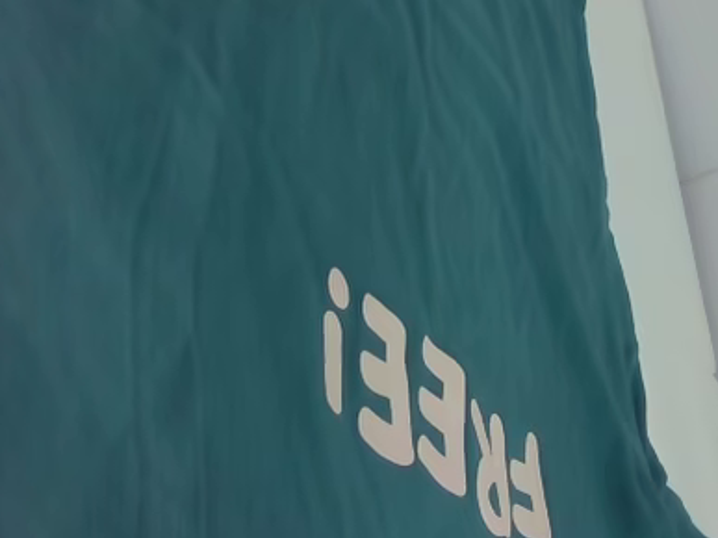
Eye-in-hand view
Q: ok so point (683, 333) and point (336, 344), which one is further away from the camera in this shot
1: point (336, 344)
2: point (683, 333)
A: 2: point (683, 333)
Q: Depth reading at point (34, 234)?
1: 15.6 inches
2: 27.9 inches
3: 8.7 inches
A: 3: 8.7 inches
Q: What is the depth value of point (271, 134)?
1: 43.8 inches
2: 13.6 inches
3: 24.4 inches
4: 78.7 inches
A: 2: 13.6 inches
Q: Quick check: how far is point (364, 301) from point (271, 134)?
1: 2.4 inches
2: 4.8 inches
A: 1: 2.4 inches
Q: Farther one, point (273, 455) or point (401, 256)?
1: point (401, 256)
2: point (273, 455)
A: 1: point (401, 256)
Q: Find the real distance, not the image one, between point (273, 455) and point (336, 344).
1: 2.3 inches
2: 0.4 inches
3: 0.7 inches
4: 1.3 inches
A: 1: 2.3 inches
